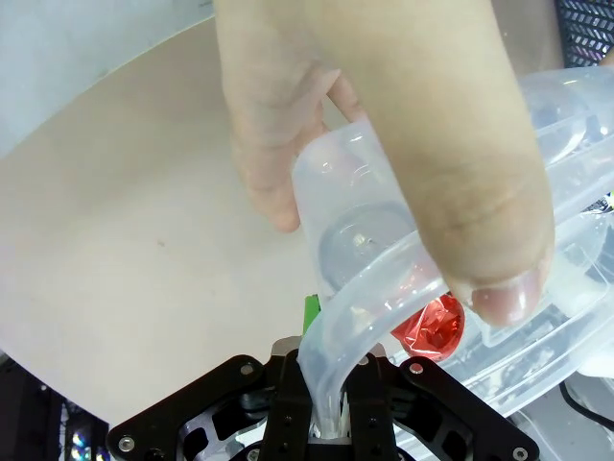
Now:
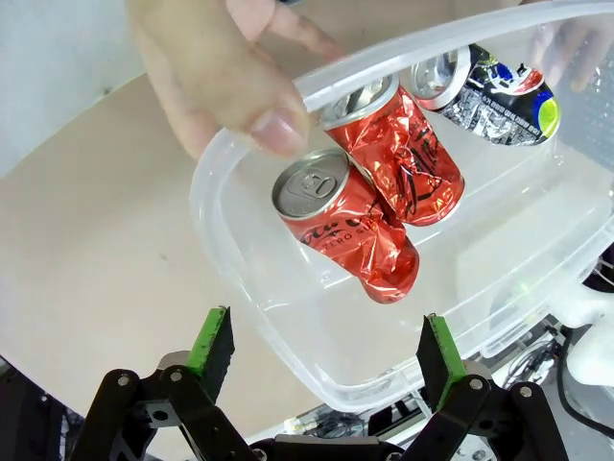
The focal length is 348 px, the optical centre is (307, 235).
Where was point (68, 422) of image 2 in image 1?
[68, 410]
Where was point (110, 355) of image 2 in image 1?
[109, 345]
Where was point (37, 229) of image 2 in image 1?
[33, 217]
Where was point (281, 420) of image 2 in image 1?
hidden
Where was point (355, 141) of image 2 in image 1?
moved
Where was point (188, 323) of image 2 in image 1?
[187, 311]
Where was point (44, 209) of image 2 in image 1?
[40, 197]
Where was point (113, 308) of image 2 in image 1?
[111, 297]
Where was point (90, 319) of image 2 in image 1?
[88, 308]
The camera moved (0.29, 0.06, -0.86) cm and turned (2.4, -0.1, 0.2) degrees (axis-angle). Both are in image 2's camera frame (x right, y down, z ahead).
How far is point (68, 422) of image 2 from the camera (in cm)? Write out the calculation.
Match in image 1: (68, 410)
Lens distortion: too large to triangulate
Depth by eye: about 150.6 cm
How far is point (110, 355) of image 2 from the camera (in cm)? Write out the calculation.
Match in image 1: (109, 345)
Lens distortion: too large to triangulate
Depth by eye: about 39.2 cm
